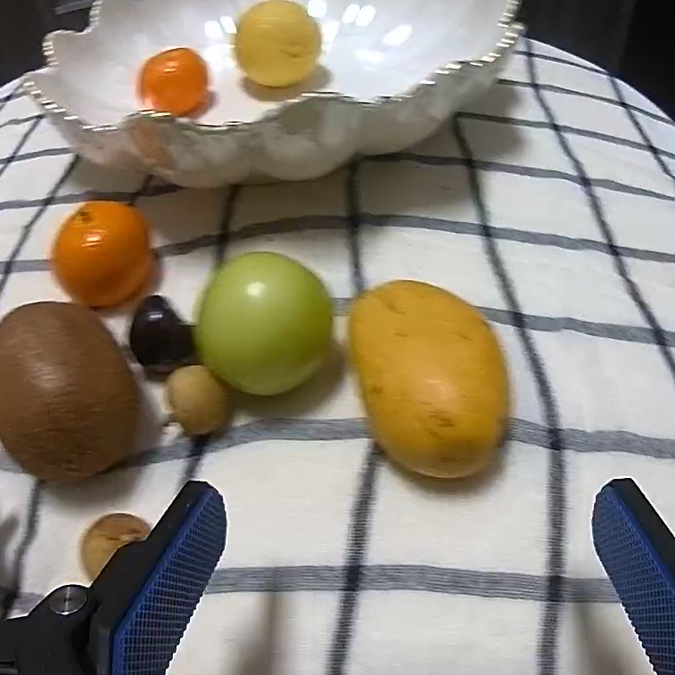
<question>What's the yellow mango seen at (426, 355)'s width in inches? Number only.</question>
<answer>1.8</answer>
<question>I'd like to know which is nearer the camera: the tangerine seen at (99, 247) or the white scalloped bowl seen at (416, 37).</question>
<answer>tangerine</answer>
